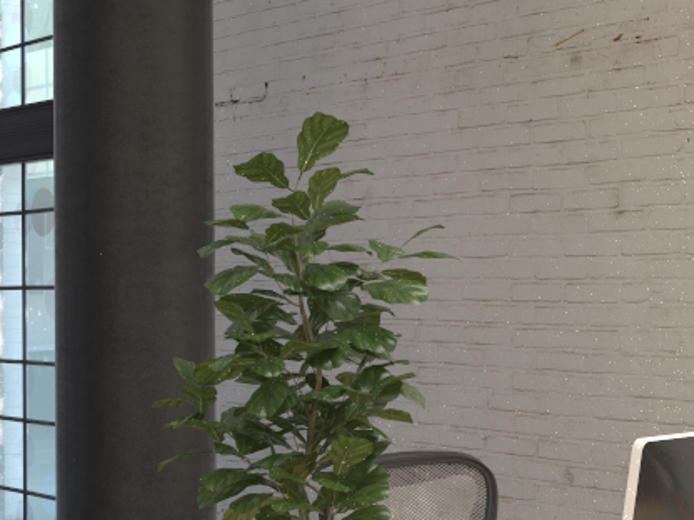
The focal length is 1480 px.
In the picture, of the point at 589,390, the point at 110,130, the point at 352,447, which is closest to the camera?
the point at 352,447

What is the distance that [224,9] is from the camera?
6374mm

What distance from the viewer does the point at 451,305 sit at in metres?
5.39

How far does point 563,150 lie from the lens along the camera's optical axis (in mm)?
5014

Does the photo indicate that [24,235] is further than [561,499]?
Yes

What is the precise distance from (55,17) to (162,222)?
0.77m

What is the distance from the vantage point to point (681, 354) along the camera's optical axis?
4677 millimetres

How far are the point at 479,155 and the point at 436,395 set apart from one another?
89cm

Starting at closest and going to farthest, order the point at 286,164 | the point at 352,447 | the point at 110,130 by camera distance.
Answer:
the point at 352,447, the point at 110,130, the point at 286,164

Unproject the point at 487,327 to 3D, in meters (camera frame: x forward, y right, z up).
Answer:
(5.26, 0.49, -0.24)

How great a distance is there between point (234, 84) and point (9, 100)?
254cm

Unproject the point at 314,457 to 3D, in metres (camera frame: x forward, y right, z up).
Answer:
(2.53, -0.06, -0.34)

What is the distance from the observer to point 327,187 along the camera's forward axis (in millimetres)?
2491

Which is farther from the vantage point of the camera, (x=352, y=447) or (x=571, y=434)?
(x=571, y=434)

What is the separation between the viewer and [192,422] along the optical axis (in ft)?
8.08

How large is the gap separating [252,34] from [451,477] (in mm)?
2957

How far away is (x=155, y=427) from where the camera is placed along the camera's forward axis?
15.1ft

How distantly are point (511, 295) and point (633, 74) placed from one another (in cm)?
88

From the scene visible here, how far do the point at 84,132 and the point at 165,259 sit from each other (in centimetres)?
48

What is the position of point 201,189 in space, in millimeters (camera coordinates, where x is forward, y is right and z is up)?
(4713, -468, 227)

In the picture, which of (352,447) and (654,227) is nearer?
(352,447)

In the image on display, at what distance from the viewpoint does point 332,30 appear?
5.86 m

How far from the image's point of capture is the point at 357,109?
18.9 feet
